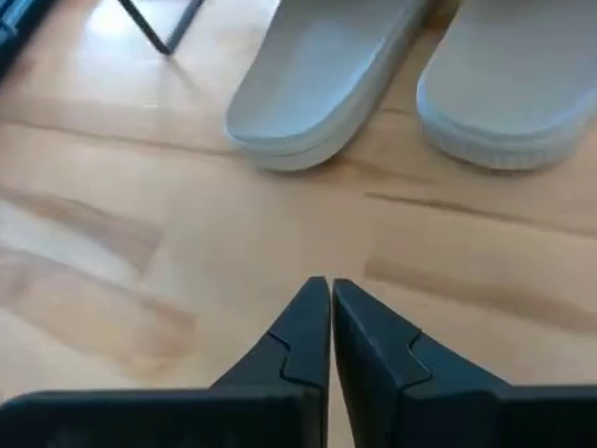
<question>what depth is point [482, 76] at</question>
<answer>209 millimetres</answer>
<question>Which one is more in the foreground, point [387, 195] or point [207, 43]?</question>
<answer>Point [387, 195]</answer>
<question>what's the real distance point [482, 76] to point [207, 43]</question>
<answer>217 millimetres</answer>
<question>what is distance between point [53, 248] and point [212, 106]</question>
<answer>150 millimetres</answer>
<question>What's nearer the camera in this picture, point [212, 106] or point [561, 98]?</question>
<answer>Point [561, 98]</answer>
<question>between point [53, 248] and point [409, 432] which is further from camera</question>
<answer>Point [53, 248]</answer>
<question>So how far is point [387, 195] from point [409, 432]?</question>
<answer>178 millimetres</answer>
